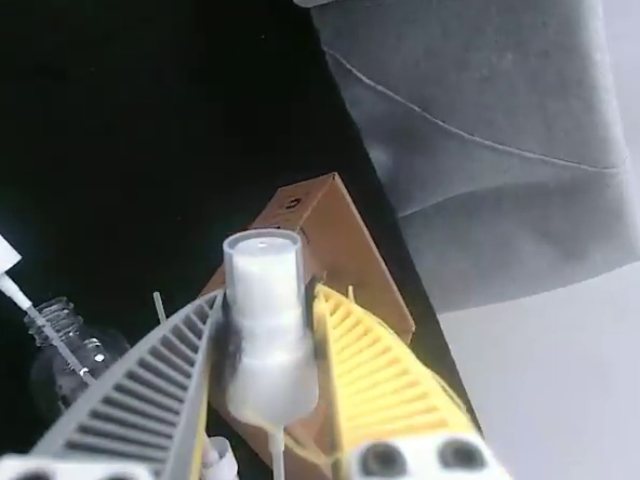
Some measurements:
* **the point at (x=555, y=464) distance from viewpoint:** 697 mm
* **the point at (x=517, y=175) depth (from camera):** 406 mm
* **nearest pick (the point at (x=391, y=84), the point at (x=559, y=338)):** the point at (x=391, y=84)
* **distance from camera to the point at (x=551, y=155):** 377 mm
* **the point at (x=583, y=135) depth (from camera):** 354 mm
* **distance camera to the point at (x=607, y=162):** 369 mm
